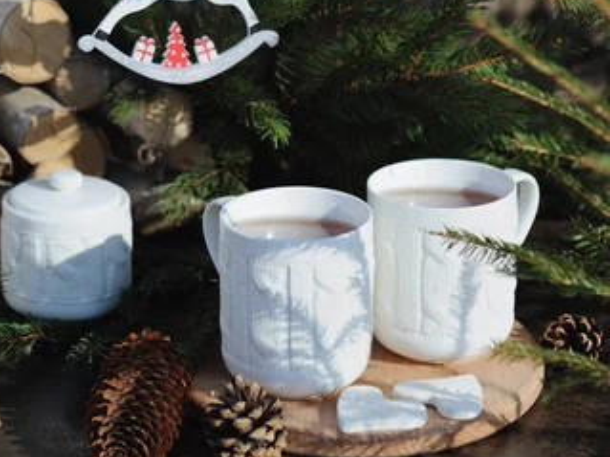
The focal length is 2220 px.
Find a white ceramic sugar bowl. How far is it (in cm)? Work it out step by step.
Location: (65, 245)
Opposite edges: (54, 316), (77, 171)
Size in the image = √((77 − 54)² + (316 − 171)²) = 147 px
Real size ≈ 8.5 cm
Distance = focal length × real size ÷ size in the image = 2220 × 8.5 ÷ 147 = 128.4 cm
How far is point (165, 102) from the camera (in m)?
1.403
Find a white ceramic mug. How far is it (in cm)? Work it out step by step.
Location: (293, 289)
Opposite edges: (276, 188), (312, 396)
Size in the image = √((312 − 276)² + (396 − 188)²) = 211 px
Real size ≈ 11.3 cm
Distance = focal length × real size ÷ size in the image = 2220 × 11.3 ÷ 211 = 118.9 cm
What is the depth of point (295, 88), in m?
1.406
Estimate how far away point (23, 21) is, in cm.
138.4
